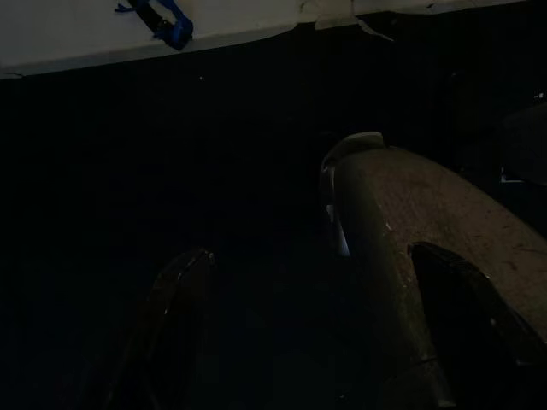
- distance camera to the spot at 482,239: 124 mm
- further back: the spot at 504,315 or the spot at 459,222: the spot at 459,222
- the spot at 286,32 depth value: 547 mm
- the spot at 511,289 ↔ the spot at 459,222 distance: 37 mm
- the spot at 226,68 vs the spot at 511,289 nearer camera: the spot at 511,289
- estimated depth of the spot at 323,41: 555 mm
